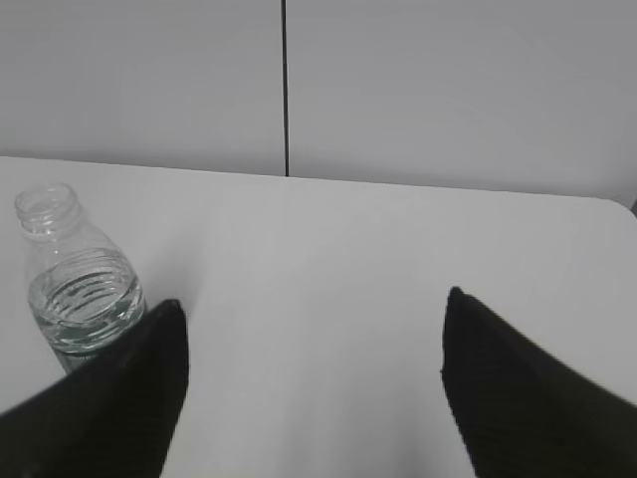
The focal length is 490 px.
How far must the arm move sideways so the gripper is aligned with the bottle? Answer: 0.130 metres to the left
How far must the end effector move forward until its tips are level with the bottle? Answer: approximately 0.145 metres
